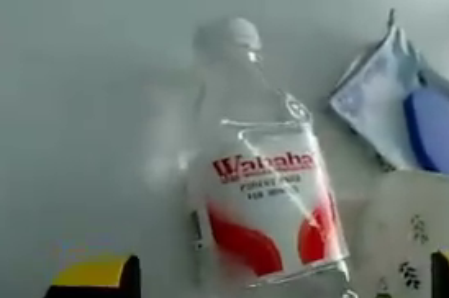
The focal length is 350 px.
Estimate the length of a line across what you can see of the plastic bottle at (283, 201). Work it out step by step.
True size ≈ 4.8 cm
Edges: (199, 219), (331, 192)
Size in pixels = √((331 − 199)² + (219 − 192)²) = 135 px
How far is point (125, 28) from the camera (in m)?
0.178
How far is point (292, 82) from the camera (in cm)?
21.1
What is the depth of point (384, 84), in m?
0.234
